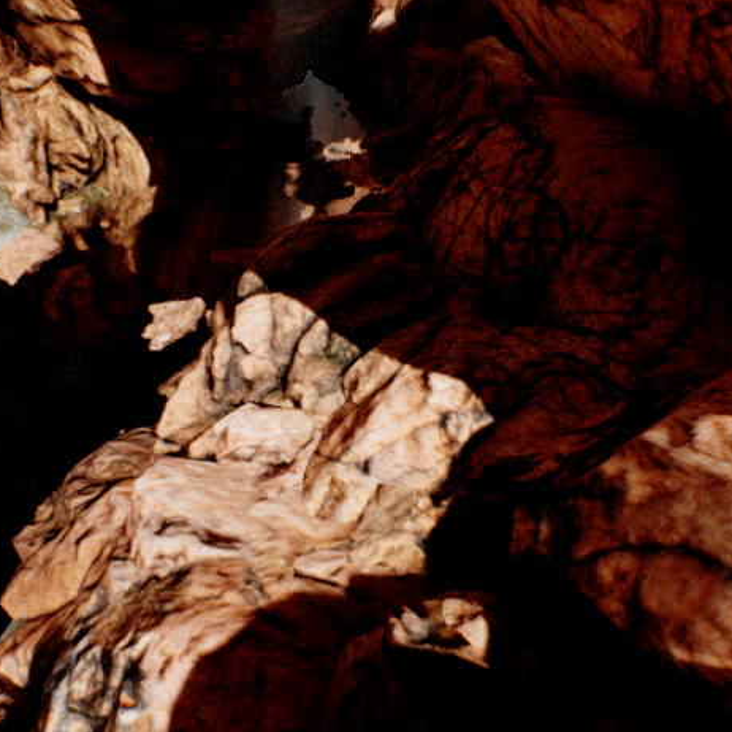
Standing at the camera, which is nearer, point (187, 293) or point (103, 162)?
point (187, 293)

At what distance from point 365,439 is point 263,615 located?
3063 mm

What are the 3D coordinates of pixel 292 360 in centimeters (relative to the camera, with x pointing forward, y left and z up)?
(1012, 148, 8)

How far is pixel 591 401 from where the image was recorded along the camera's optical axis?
22.3ft

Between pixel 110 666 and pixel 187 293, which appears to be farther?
pixel 187 293

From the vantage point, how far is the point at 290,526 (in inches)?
279

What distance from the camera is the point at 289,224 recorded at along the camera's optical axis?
26.6 m

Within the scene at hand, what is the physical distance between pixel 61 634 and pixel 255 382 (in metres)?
5.39

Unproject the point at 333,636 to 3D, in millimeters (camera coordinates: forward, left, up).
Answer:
(5557, 368, -3052)

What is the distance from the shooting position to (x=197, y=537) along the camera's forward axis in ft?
21.3

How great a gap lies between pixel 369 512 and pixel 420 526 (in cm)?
73

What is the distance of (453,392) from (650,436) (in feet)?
11.3

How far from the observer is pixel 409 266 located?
10055 mm

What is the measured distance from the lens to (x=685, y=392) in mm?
5829

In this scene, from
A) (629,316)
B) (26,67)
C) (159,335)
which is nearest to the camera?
(629,316)

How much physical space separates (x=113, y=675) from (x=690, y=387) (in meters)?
7.09

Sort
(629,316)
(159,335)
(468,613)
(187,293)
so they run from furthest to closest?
(187,293), (159,335), (629,316), (468,613)

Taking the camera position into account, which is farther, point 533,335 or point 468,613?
point 533,335

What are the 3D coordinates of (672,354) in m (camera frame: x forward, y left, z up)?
(6.89, -4.10, 0.14)

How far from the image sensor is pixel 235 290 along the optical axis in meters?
15.7

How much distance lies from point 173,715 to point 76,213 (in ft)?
81.7

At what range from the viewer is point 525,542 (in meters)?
5.49

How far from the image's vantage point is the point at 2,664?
8661 millimetres
